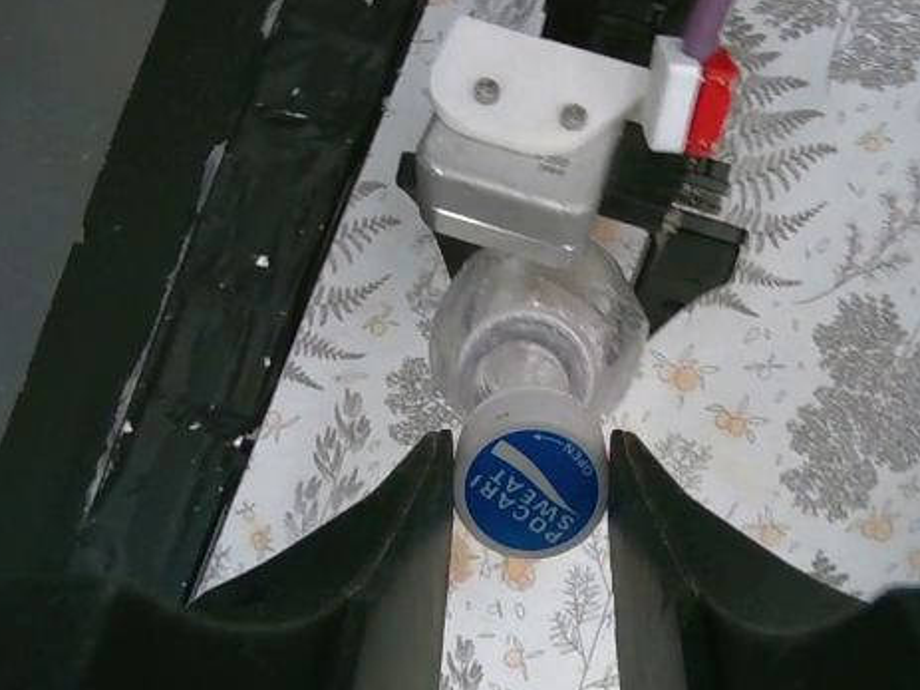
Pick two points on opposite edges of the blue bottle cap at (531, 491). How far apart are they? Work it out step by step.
Real size ≈ 3.1 cm
Endpoints: (531, 388), (531, 557)
Apparent size = 557 − 388 = 169 px
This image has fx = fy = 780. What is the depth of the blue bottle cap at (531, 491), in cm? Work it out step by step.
Distance = focal length × real size ÷ apparent size = 780 × 3.1 ÷ 169 = 14.3 cm
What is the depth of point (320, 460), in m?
0.407
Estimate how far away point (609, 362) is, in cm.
20.0
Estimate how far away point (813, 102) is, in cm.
40.4
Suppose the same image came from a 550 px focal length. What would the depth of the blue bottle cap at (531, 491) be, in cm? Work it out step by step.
Distance = focal length × real size ÷ apparent size = 550 × 3.1 ÷ 169 = 10.1 cm
